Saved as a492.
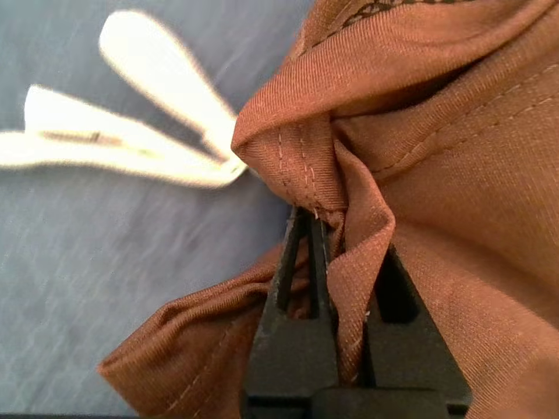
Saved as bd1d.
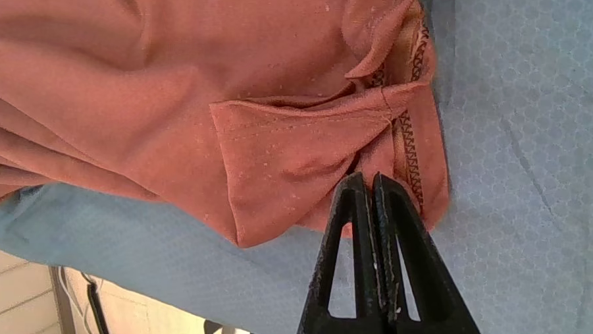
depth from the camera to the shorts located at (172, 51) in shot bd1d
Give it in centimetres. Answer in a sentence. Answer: The distance between the lens and the shorts located at (172, 51) in shot bd1d is 26.6 cm.
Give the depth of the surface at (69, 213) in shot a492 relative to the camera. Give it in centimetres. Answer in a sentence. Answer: The camera depth at the surface at (69, 213) in shot a492 is 12.2 cm.
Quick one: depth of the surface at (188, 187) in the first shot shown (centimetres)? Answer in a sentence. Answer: The camera sees the surface at (188, 187) in the first shot shown at a depth of 12.9 cm.
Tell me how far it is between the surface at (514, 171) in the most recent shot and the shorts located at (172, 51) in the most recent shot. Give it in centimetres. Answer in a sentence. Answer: Between the surface at (514, 171) in the most recent shot and the shorts located at (172, 51) in the most recent shot, the distance is 20.9 cm.
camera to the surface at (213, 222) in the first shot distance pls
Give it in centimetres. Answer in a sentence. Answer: The surface at (213, 222) in the first shot lies at roughly 13.1 cm from the camera.
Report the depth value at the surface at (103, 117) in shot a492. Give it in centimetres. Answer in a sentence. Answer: Seen from the camera, the surface at (103, 117) in shot a492 lies at a depth of 12.3 cm.
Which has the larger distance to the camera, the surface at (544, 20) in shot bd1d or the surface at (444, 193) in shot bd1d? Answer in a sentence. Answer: Given the surface at (544, 20) in shot bd1d and the surface at (444, 193) in shot bd1d, the farther one from the lens is the surface at (444, 193) in shot bd1d.
